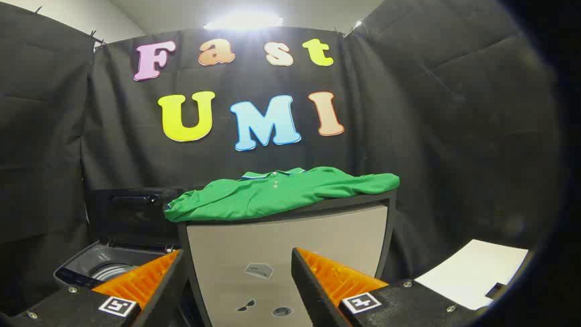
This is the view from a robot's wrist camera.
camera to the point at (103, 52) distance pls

86.2 centimeters

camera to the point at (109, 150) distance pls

86.1 centimeters

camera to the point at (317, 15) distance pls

224.1 centimeters

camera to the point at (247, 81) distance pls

116.6 centimeters

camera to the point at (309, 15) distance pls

224.5 centimeters

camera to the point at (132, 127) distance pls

94.1 centimeters

